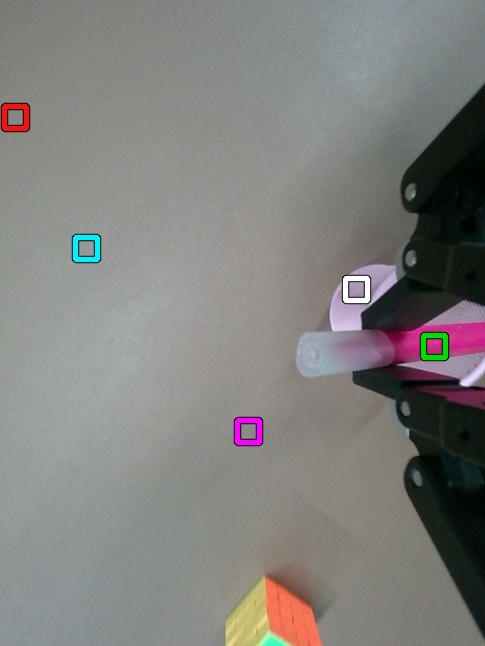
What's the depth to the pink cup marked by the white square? approx. 0.328m
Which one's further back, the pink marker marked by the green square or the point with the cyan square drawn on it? the point with the cyan square drawn on it
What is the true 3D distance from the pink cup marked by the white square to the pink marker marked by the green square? approx. 0.174m
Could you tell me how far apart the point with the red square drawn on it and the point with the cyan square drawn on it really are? approx. 0.113m
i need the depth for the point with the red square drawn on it approx. 0.305m
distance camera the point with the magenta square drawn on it approx. 0.346m
